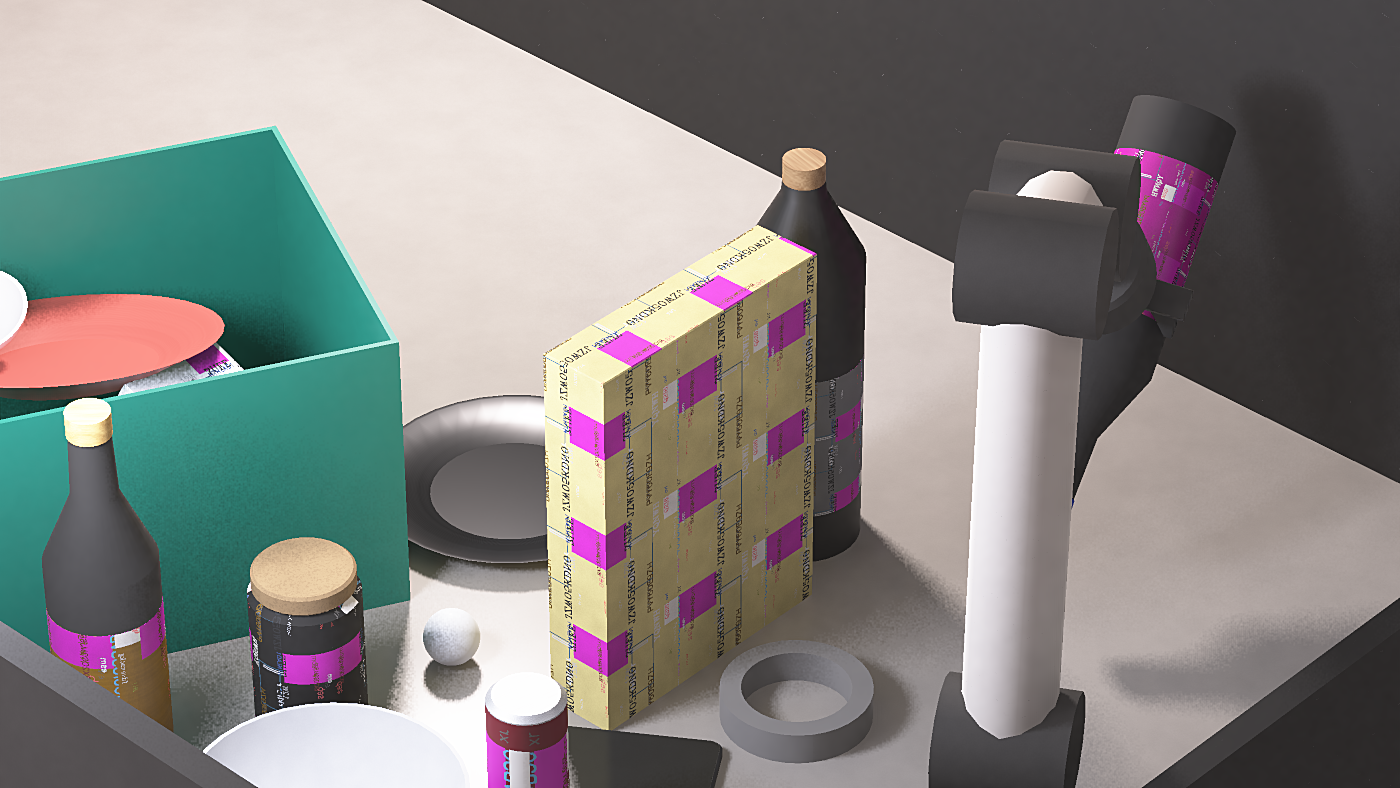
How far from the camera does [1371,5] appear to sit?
3.303 meters

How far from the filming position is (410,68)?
396.9 cm

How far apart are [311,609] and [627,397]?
25.6 cm

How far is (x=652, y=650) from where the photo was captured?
3.246 m

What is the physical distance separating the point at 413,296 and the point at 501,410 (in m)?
0.189

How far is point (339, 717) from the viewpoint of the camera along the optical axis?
10.430 ft

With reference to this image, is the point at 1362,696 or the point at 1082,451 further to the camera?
the point at 1082,451

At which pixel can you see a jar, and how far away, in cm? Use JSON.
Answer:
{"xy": [306, 626], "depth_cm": 315.8}

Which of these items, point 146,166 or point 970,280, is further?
point 146,166

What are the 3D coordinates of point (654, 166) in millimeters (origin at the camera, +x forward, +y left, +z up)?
(3843, 37, 183)

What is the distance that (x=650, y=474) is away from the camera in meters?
3.162

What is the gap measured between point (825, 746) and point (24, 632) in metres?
0.554

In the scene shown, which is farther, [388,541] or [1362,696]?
[388,541]

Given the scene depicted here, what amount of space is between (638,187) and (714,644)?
61.9cm

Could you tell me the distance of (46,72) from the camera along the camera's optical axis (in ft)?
13.007

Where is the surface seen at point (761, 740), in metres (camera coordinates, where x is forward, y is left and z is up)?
(3.215, -0.041, -0.233)

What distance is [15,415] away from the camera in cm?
352.7

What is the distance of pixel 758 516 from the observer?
3.281m
